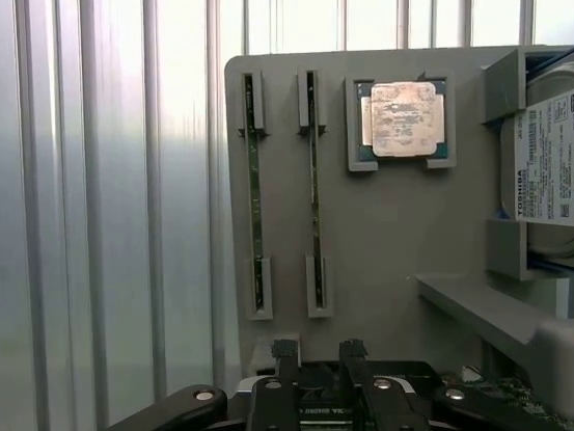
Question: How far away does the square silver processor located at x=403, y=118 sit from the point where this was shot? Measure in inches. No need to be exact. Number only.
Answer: 9

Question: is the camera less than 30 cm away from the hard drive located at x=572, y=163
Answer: yes

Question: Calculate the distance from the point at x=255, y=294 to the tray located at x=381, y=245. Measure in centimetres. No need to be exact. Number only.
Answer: 8

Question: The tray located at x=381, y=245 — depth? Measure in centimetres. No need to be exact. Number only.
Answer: 26

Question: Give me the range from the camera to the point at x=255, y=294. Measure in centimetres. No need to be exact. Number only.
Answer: 24

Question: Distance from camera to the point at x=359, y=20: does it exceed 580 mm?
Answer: no

